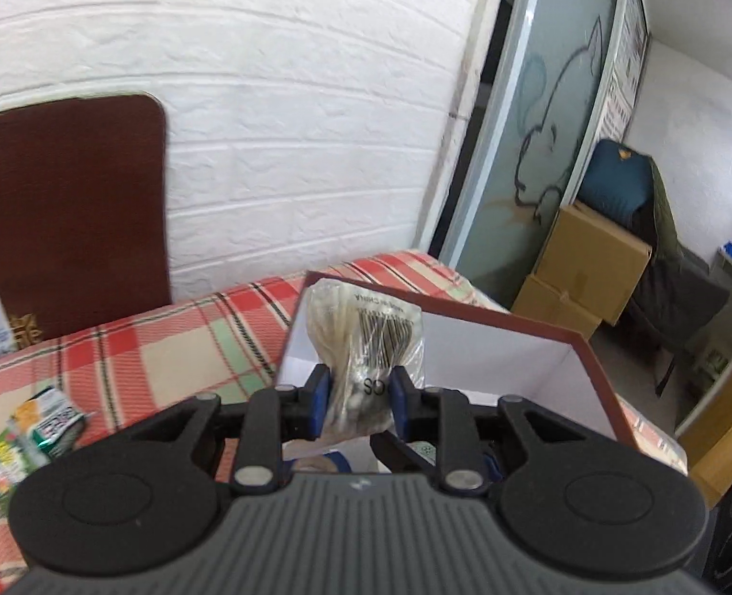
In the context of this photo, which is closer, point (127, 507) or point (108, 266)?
point (127, 507)

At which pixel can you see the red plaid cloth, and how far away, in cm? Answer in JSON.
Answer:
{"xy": [177, 345], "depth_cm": 29.9}

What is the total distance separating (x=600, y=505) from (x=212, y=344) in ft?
1.071

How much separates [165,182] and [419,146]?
400 millimetres

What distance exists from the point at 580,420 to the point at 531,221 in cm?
96.0

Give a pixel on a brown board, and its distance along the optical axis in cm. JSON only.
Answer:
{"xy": [72, 212], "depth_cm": 23.1}

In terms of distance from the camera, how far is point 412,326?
147 mm

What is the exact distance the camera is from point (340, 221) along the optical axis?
1.713 ft

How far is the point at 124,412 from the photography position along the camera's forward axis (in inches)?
9.05

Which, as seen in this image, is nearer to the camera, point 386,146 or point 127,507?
point 127,507

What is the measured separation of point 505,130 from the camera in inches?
26.30

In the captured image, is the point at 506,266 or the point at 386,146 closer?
the point at 386,146

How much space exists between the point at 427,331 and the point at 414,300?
0.035 meters

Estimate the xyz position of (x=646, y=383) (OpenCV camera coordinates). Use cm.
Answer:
(129.4, 40.2, 123.3)

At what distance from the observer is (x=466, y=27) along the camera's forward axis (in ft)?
1.489

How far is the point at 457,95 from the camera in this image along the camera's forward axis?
0.527 meters

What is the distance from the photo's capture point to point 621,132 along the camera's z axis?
1.424 meters

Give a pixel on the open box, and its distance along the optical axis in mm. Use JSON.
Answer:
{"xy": [512, 360], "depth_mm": 324}

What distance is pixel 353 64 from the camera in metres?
0.377

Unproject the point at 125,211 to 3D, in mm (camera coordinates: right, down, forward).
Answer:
(-225, -80, 272)
